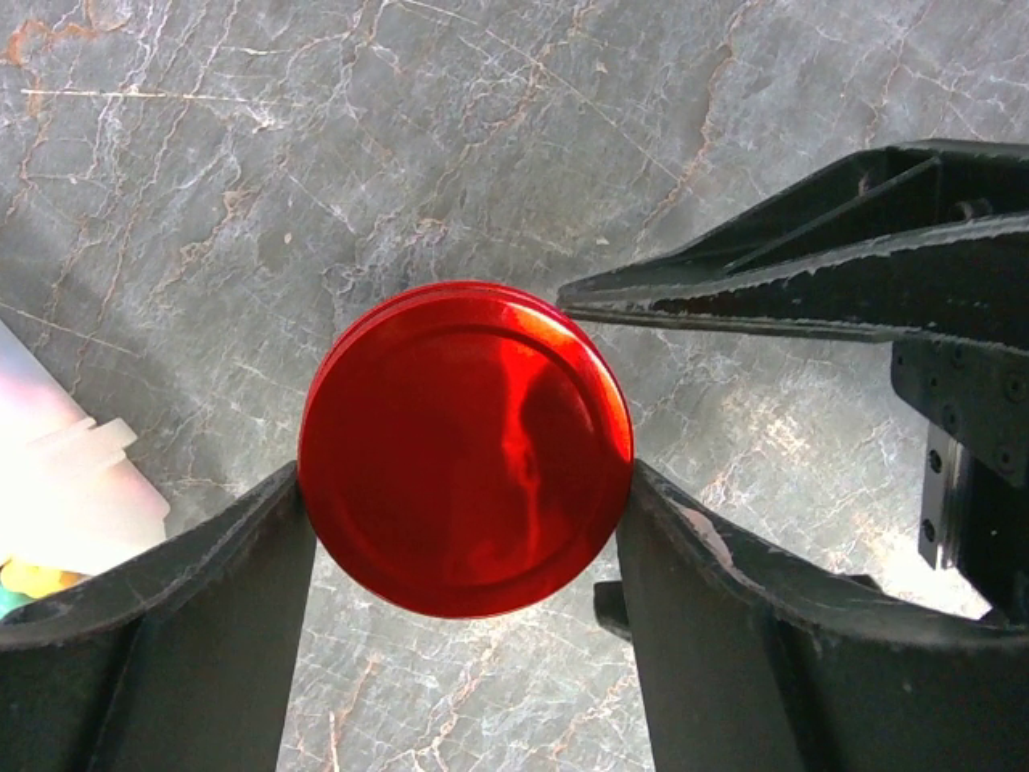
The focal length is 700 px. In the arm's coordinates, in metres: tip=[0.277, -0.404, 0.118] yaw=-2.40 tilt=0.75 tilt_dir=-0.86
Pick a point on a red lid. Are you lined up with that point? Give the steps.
Red lid: pixel (465, 446)
Where the gripper would land if it went straight down: (464, 474)
Offset right in the image ≈ 0.001 m
Offset up in the image ≈ 0.011 m
Image right, in the arm's axes = (cos(yaw), sin(yaw)) = (cos(-2.40), sin(-2.40)) = (-0.737, -0.675)
Image up, in the arm's axes = (-sin(yaw), cos(yaw)) = (0.675, -0.737)
Move = offset right * image right + offset up * image up = 0.001 * (-0.737, -0.675) + 0.011 * (0.675, -0.737) = (0.007, -0.009) m
New position = tip + move = (0.277, -0.404) + (0.007, -0.009) = (0.284, -0.413) m
Distance to move = sqrt(0.007^2 + (-0.009)^2) = 0.011 m
Lined up (within 0.02 m)? 0.011 < 0.02, so yes
